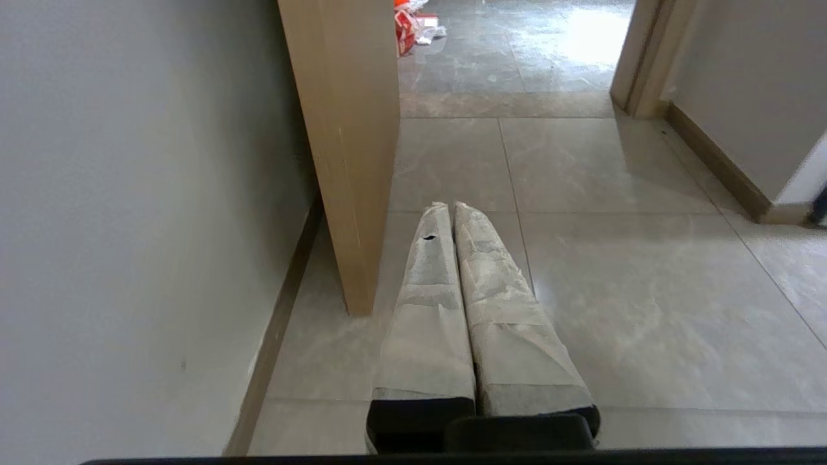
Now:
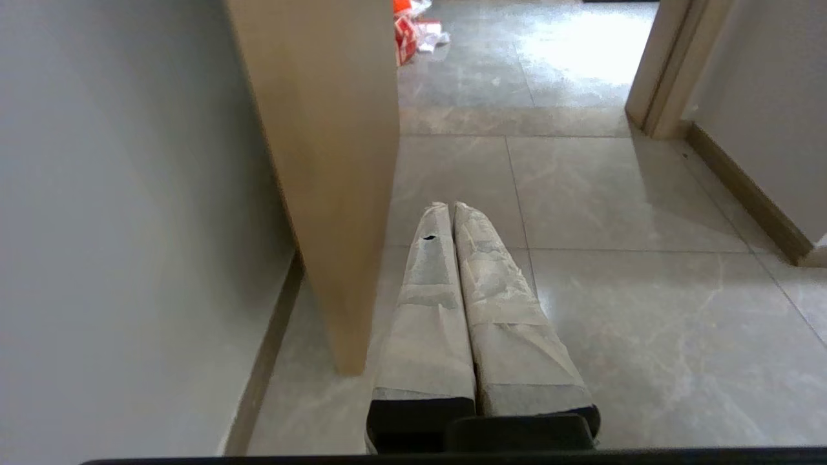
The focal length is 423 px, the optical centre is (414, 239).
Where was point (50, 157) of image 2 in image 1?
[140, 89]
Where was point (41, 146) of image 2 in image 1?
[135, 80]
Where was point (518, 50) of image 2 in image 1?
[511, 42]
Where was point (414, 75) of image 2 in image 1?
[413, 65]
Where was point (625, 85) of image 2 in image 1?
[610, 72]
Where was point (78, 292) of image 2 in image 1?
[156, 199]
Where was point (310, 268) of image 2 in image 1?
[329, 205]
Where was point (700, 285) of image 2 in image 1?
[672, 240]
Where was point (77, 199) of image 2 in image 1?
[155, 126]
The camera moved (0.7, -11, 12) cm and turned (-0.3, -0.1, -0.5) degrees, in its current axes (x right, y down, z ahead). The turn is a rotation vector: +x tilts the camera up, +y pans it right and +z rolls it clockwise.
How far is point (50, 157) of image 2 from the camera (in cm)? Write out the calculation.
Match in image 1: (140, 89)
Lens distortion: small
With the camera's turn undone = (140, 89) rotated by (0.3, 0.1, 0.5) degrees = (142, 84)
Disparity in x = 142 - 50 = 92 px
Pixels from centre = 142 - 414 = -272 px
Depth = (focal length * move right - pixels from centre * move ahead) / disparity = (423 * 0.7 - (-272) * 12) / 92 = (296.1 - (-3264)) / 92 = 3560.1 / 92 = 38.7 cm
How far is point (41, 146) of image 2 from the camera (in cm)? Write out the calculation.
Match in image 1: (135, 80)
Lens distortion: small
With the camera's turn undone = (135, 80) rotated by (0.3, 0.1, 0.5) degrees = (137, 75)
Disparity in x = 137 - 41 = 96 px
Pixels from centre = 137 - 414 = -277 px
Depth = (focal length * move right - pixels from centre * move ahead) / disparity = (423 * 0.7 - (-277) * 12) / 96 = (296.1 - (-3324)) / 96 = 3620.1 / 96 = 37.7 cm
